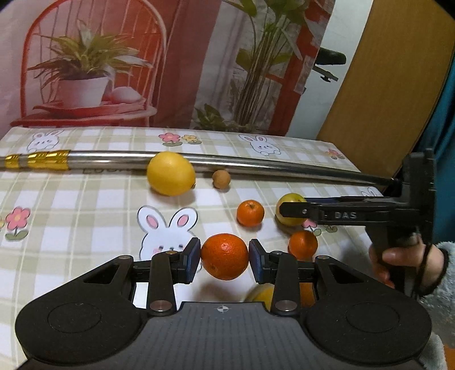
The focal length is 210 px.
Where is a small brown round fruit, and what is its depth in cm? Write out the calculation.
Pixel: (221, 179)
Edges: (221, 169), (221, 190)
Size in the image = 190 - 169 = 21 px
Real size: about 2.9 cm
Distance from the camera = focal length * real size / size in the image = 210 * 2.9 / 21 = 29.0 cm
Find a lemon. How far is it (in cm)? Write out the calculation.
Pixel: (171, 174)
Edges: (147, 180), (193, 167)
Size in the image = sqrt((193 - 147)^2 + (180 - 167)^2) = 48 px
Real size: about 5.8 cm
Distance from the camera = focal length * real size / size in the image = 210 * 5.8 / 48 = 25.4 cm
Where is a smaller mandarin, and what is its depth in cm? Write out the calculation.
Pixel: (250, 213)
Edges: (236, 210), (264, 217)
Size in the image = sqrt((264 - 236)^2 + (217 - 210)^2) = 29 px
Real size: about 3.6 cm
Distance from the camera = focal length * real size / size in the image = 210 * 3.6 / 29 = 26.1 cm
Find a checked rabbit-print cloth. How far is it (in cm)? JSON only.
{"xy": [57, 228], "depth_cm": 18.3}
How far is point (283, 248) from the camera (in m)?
0.254
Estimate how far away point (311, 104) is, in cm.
99.2
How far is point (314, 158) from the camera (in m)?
0.482
